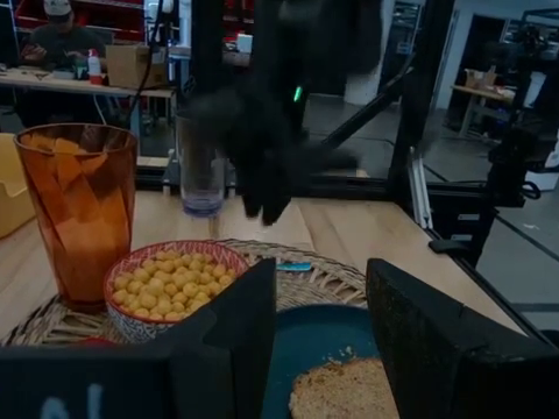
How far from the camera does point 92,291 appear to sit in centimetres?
35.4

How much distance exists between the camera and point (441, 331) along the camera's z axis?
0.064 m

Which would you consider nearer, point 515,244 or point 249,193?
point 249,193

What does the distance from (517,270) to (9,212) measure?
2.588 metres

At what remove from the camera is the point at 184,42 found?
7.746ft

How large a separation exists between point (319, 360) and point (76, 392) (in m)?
0.291

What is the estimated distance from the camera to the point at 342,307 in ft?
1.098

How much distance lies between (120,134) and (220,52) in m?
0.252

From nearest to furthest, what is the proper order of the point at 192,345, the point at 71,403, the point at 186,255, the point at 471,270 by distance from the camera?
the point at 71,403
the point at 192,345
the point at 186,255
the point at 471,270

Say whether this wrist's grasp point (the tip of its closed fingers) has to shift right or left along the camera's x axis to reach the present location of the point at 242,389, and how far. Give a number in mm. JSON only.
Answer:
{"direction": "left", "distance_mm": 21}

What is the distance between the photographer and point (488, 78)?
4.410 m

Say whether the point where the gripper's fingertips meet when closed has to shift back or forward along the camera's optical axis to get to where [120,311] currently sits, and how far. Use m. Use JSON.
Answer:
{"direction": "forward", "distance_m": 0.164}

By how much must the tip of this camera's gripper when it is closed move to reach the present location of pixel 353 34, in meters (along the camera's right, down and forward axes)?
(0.039, -0.145, 0.158)

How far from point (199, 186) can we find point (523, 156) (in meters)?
0.605

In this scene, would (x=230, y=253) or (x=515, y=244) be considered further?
(x=515, y=244)

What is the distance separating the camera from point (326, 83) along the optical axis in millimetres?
272

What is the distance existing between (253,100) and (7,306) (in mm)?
296

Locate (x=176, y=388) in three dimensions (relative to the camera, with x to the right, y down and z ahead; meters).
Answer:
(-0.010, 0.017, 0.036)

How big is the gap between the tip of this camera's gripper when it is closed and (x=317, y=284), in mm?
327

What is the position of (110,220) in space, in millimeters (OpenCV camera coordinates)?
(-146, 10, 330)

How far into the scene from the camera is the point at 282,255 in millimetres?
477

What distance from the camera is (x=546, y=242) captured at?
2655mm

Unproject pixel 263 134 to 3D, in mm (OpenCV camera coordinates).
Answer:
(-13, -63, 317)

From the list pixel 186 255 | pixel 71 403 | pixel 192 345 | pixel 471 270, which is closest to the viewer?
pixel 71 403

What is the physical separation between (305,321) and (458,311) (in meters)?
0.264

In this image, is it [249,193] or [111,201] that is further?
[249,193]

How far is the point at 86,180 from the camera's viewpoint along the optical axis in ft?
0.998
